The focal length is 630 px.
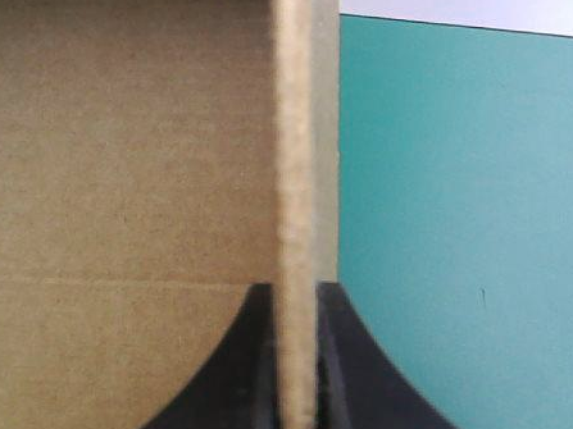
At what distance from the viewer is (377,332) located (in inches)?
16.37

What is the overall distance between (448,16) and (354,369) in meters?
0.477

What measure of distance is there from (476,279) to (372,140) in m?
0.131

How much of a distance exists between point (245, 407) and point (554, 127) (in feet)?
1.371

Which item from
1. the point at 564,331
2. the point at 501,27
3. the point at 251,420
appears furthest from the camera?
the point at 501,27

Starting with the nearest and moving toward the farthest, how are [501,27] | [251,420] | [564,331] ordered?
[251,420] → [564,331] → [501,27]

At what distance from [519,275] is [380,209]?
0.102 metres

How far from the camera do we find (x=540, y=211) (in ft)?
1.372

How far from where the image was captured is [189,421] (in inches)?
3.00

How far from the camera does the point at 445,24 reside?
0.511 meters

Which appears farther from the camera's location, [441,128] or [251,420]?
[441,128]

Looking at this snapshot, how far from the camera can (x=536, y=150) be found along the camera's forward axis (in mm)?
437

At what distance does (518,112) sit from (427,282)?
0.475ft

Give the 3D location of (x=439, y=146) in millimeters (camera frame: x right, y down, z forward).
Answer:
(111, -50, 459)

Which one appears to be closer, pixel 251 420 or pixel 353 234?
pixel 251 420

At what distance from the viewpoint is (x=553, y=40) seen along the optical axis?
0.475 meters

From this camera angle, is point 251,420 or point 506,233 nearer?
point 251,420

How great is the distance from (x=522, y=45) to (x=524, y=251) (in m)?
0.172

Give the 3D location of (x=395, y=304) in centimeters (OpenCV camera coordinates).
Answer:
(7.1, 5.8, 42.0)

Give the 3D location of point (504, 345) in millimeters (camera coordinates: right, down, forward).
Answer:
(131, 78, 390)

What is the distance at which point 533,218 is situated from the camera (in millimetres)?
417

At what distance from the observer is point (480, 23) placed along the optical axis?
1.642 ft

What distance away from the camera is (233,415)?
78mm
